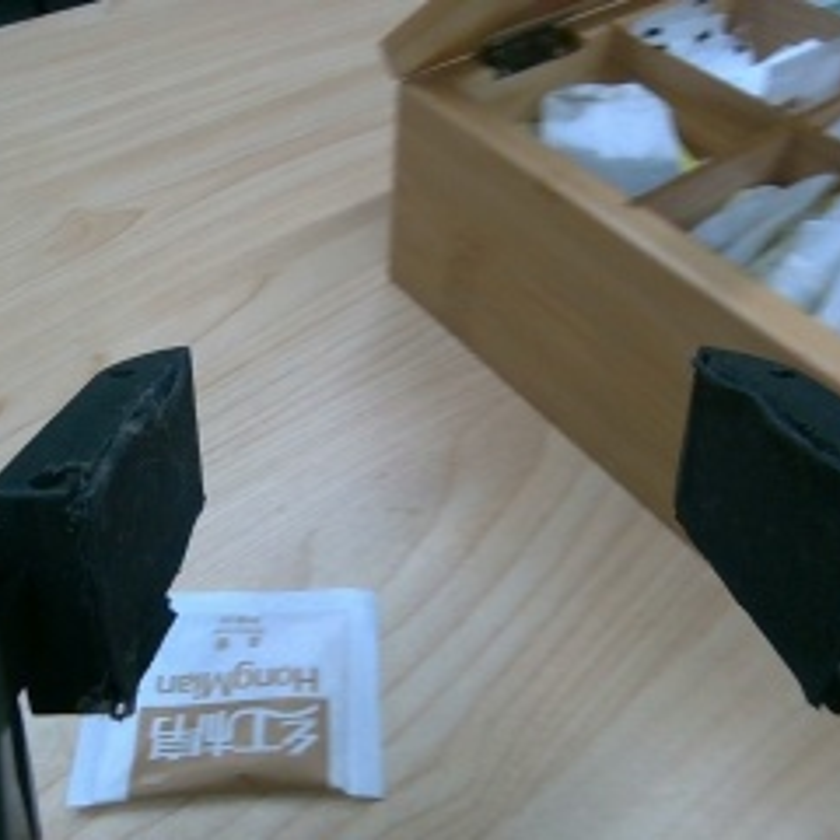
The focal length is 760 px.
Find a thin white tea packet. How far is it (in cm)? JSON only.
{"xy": [257, 694], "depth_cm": 17.9}
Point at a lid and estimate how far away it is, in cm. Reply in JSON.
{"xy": [453, 43], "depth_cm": 20.8}
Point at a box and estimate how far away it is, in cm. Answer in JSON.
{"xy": [554, 271], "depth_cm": 20.1}
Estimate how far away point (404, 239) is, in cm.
25.4
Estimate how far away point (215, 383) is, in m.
0.241
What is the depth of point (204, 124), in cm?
33.4
